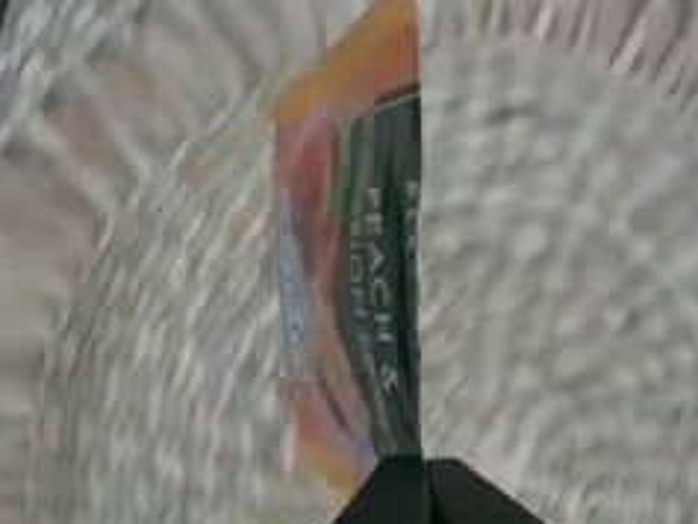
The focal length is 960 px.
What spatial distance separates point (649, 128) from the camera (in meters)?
0.292

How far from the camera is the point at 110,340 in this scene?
0.840 ft

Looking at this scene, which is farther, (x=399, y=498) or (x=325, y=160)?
(x=325, y=160)

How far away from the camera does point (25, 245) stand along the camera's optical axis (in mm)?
256

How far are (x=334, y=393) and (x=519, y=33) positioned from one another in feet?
0.601

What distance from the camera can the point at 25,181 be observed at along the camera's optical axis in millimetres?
257

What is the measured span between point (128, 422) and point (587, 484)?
13.3 centimetres

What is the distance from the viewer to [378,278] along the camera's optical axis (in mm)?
119

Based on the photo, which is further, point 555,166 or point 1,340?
point 555,166

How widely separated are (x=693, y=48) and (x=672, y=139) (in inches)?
1.15

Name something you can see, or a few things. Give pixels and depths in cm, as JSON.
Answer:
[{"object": "red-orange tea packet", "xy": [354, 231], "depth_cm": 12.2}]

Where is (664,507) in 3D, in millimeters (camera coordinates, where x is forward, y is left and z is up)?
(284, -94, -74)

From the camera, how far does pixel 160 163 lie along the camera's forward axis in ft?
0.866

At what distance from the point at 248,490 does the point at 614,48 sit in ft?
0.553

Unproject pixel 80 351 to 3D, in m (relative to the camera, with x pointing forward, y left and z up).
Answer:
(0.254, 0.072, -0.024)

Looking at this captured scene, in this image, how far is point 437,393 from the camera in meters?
0.271

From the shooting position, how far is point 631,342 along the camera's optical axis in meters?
0.285

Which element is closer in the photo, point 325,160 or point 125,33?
point 325,160
